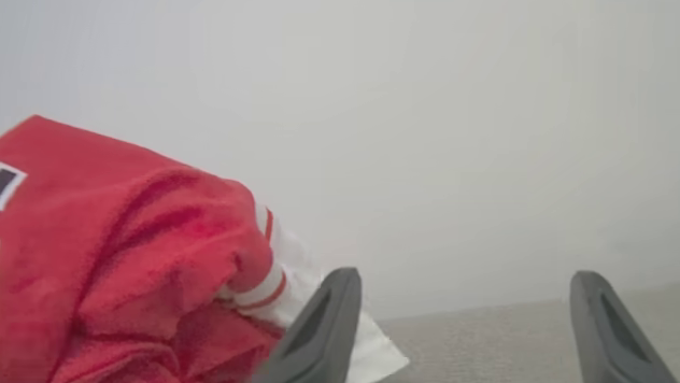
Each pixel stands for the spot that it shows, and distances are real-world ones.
The spot at (x=18, y=105) and the spot at (x=189, y=151) are 6.5 inches apart.
The camera is separated from the spot at (x=283, y=111) by 20.4 inches.
The depth of the spot at (x=189, y=151) is 21.7 inches.
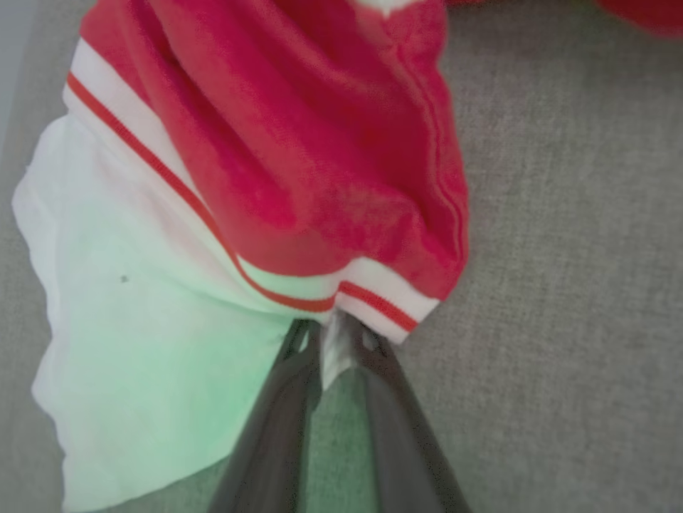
The spot at (x=400, y=311) and the spot at (x=676, y=454) are 2.9 inches apart.
The camera is separated from the spot at (x=400, y=311) by 3.6 inches.
The depth of the spot at (x=676, y=454) is 3.2 inches.
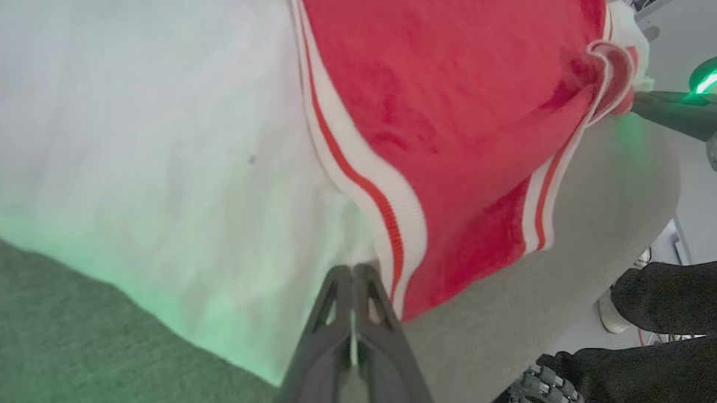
The spot at (x=181, y=21) and the spot at (x=447, y=228) are 4.8 inches apart.
The camera is separated from the spot at (x=444, y=186) by 6.1 inches.
The depth of the spot at (x=447, y=228) is 6.0 inches.
